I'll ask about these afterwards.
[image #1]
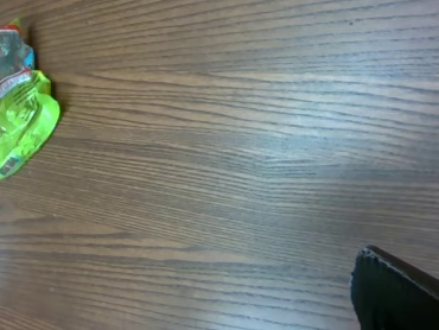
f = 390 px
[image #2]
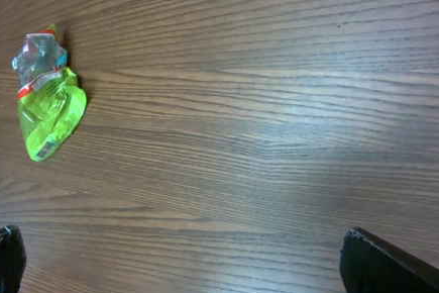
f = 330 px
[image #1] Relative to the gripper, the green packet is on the left.
